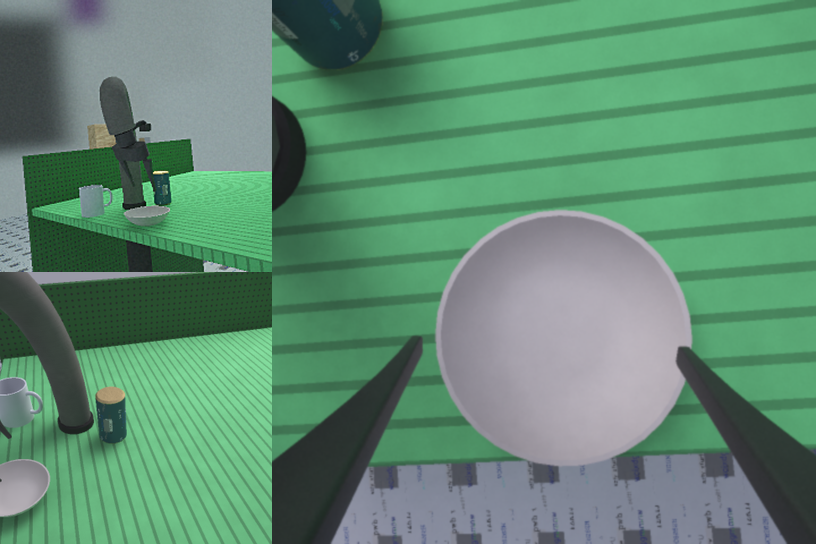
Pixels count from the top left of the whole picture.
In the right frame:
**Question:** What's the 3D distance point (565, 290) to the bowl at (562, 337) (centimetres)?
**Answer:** Approximately 2.9 centimetres.

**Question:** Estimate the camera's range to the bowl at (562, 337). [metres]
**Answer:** 0.265 metres from the camera.

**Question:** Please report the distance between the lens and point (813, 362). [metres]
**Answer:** Roughly 0.263 metres.

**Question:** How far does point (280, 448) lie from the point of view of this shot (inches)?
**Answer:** Somewhere near 10.7 inches.

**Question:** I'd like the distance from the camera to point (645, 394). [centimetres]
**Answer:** I'd say 24.5 centimetres.

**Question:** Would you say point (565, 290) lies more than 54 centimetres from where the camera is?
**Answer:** No.

